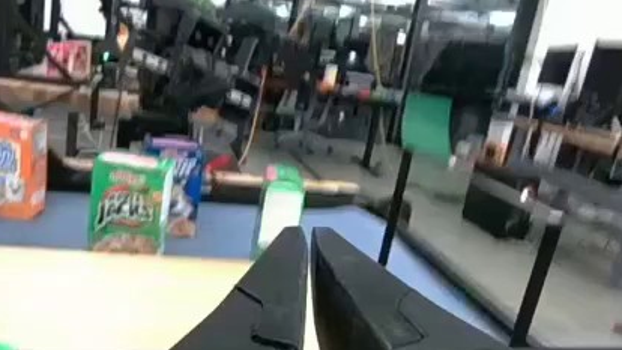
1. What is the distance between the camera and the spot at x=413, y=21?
Somewhere near 4904 millimetres.
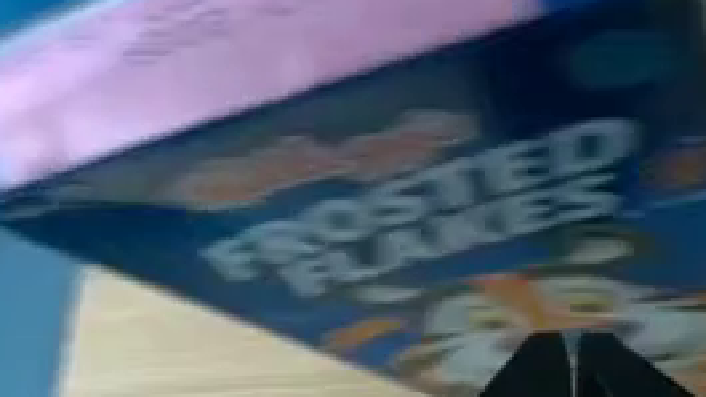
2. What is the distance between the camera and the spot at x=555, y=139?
Somewhere near 76 millimetres.
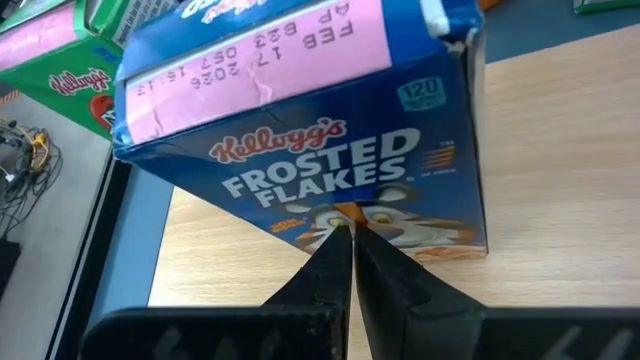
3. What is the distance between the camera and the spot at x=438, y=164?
Somewhere near 78 millimetres.
